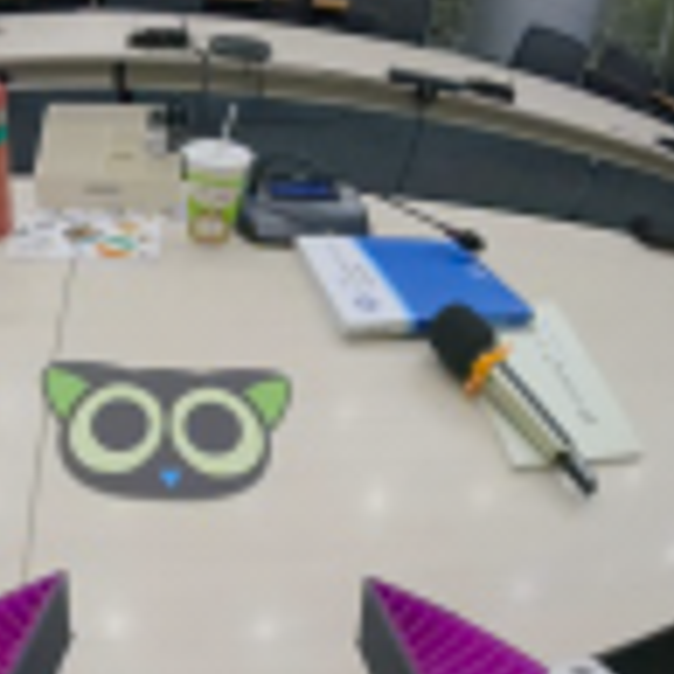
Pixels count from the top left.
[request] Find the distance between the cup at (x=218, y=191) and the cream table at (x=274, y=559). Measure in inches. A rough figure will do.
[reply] 19
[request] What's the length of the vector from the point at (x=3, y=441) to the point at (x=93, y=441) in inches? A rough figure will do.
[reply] 3
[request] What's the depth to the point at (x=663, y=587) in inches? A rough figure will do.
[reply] 21
